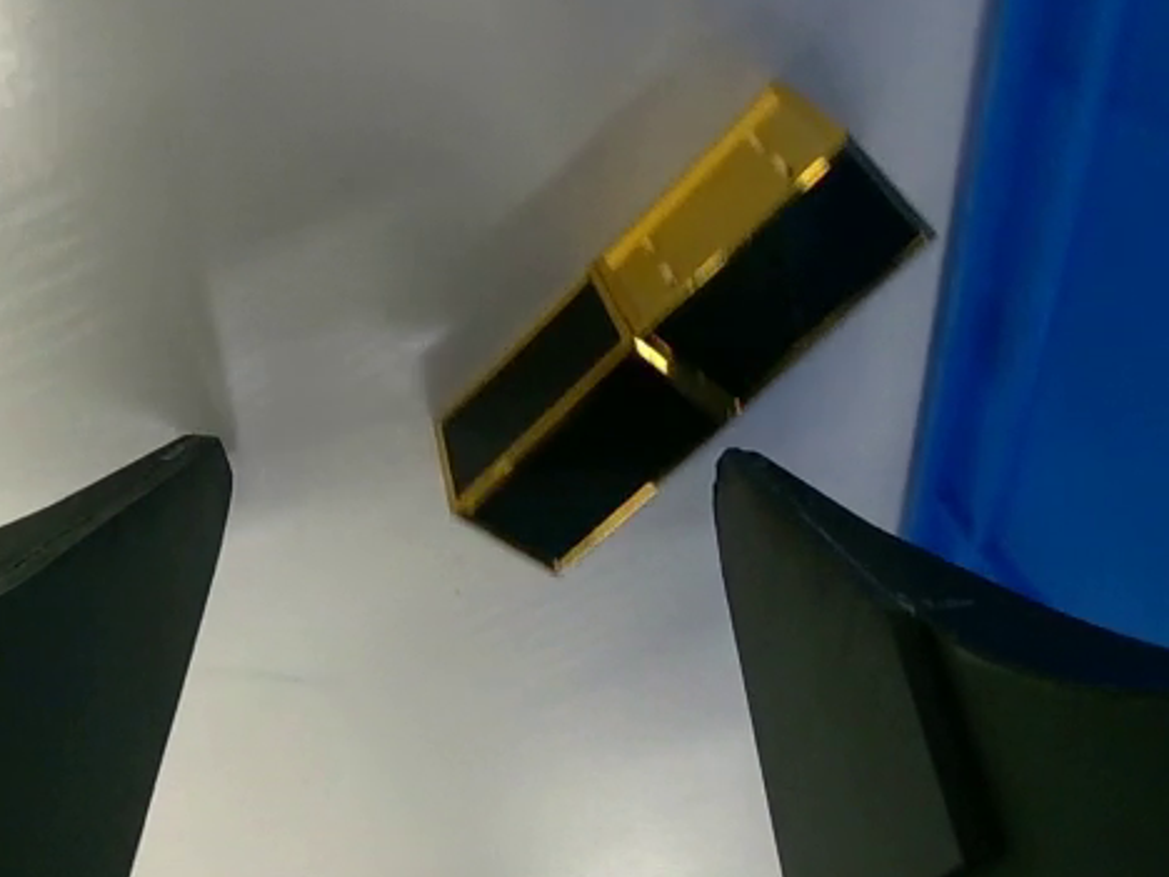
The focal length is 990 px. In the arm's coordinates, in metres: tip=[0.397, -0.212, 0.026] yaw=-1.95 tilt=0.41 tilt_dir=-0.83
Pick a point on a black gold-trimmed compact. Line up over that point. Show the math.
Black gold-trimmed compact: at (785, 223)
Going straight down, the gripper lands at: (464, 466)
Offset right in the image: about 0.040 m
Offset up in the image: about 0.042 m
Image right, in the arm's axes = (cos(yaw), sin(yaw)) = (cos(-1.95), sin(-1.95)) = (-0.370, -0.929)
Image up, in the arm's axes = (-sin(yaw), cos(yaw)) = (0.929, -0.370)
Move = offset right * image right + offset up * image up = 0.040 * (-0.370, -0.929) + 0.042 * (0.929, -0.370) = (0.024, -0.053) m
New position = tip + move = (0.397, -0.212) + (0.024, -0.053) = (0.421, -0.265) m
Length of the move = sqrt(0.024^2 + (-0.053)^2) = 0.058 m
Lined up already (within 0.02 m)? 0.058 >= 0.02, so no
